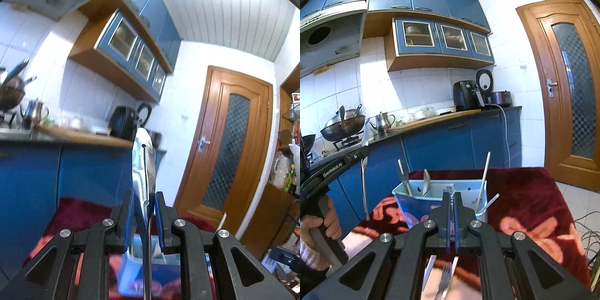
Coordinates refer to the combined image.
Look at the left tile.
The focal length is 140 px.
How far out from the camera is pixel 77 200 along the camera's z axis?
1.393ft

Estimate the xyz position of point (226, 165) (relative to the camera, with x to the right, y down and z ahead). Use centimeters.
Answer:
(79.7, 15.8, 133.5)

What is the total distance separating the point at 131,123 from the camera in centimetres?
117.7

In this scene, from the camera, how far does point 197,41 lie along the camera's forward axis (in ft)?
4.735

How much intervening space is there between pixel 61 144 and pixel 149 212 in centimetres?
47.8

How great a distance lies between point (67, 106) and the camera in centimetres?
90.1

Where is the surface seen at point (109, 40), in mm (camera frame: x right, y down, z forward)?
(-246, -709, 684)

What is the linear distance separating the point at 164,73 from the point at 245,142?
1207mm

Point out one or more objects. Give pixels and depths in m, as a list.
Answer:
- shiny metal utensil (143, 166): 0.126 m

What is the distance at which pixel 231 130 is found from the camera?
4.328 ft

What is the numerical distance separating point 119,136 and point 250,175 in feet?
4.504

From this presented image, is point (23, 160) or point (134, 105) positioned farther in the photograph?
point (134, 105)

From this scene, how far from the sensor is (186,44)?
4.949ft

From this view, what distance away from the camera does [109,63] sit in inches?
32.71

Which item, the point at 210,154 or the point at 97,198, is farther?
the point at 210,154

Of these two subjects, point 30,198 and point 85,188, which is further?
point 85,188

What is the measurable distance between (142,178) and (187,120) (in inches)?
58.95

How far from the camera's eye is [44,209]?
1.348 ft
